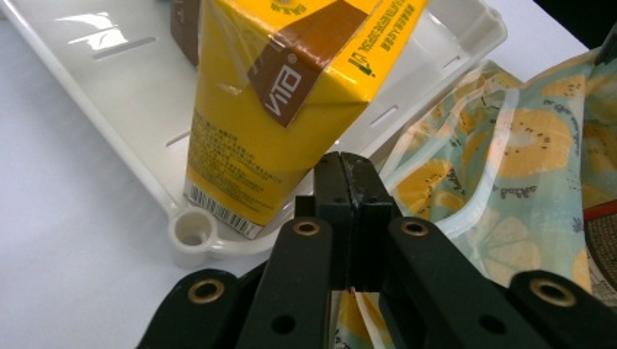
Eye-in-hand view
Prompt: I'd like the distance from the camera to point (101, 90).
Response: about 15.9 cm

Prompt: Where along the depth axis is the white tray at (131, 93), counting from the camera?
Response: about 16.4 cm

Prompt: What is the depth value of the yellow drink carton at (291, 93)?
Response: about 7.6 cm

Prompt: Find the real distance, not the image one, between point (499, 309) and the white tray at (131, 93).
Response: about 17.9 cm

